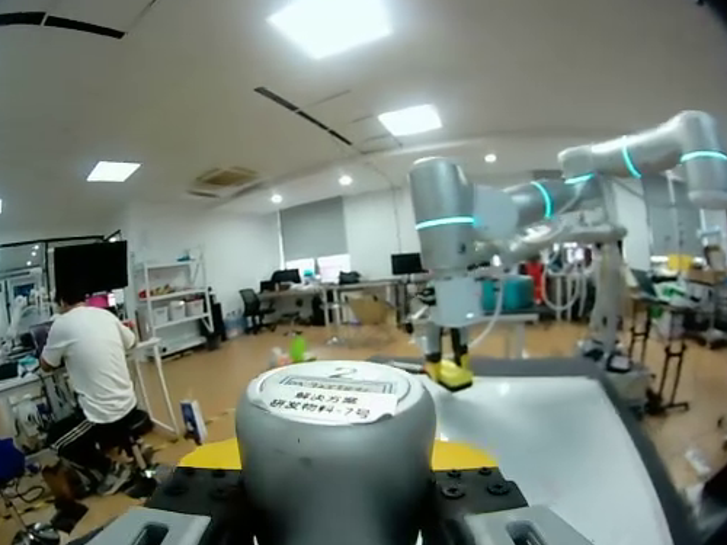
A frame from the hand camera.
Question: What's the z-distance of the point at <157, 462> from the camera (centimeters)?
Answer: 131.7 centimeters

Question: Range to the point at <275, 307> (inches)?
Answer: 227.5 inches

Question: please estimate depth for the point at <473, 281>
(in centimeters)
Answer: 49.8 centimeters

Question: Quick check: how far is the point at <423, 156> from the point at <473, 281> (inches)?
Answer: 158.9 inches

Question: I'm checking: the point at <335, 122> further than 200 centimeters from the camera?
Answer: yep

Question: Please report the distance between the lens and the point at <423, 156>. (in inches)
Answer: 161.8 inches

